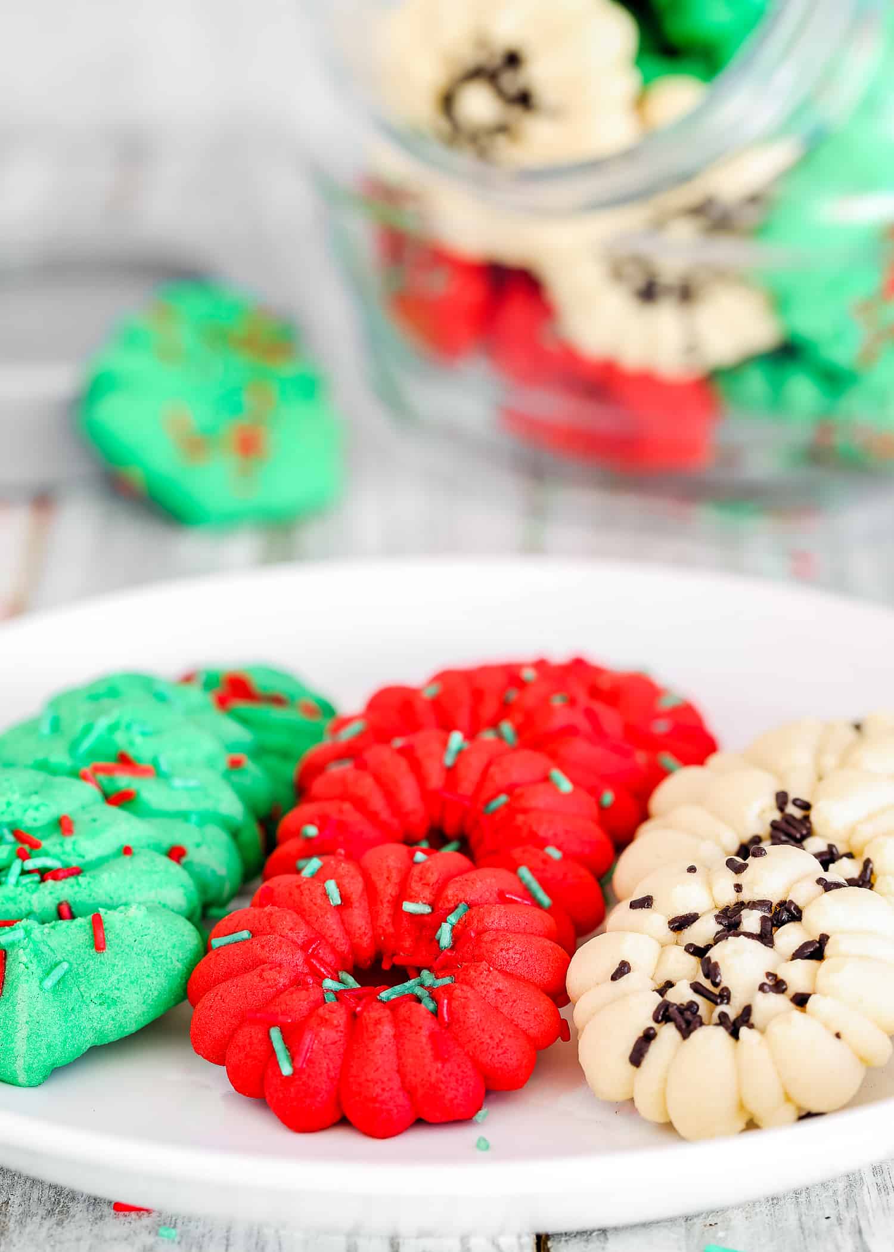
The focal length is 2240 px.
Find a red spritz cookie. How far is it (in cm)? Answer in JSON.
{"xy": [372, 1017], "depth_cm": 23.6}
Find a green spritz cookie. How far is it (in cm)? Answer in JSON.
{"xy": [213, 411], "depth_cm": 39.0}
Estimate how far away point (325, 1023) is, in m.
0.237
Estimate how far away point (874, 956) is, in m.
0.234
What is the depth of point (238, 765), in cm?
27.4
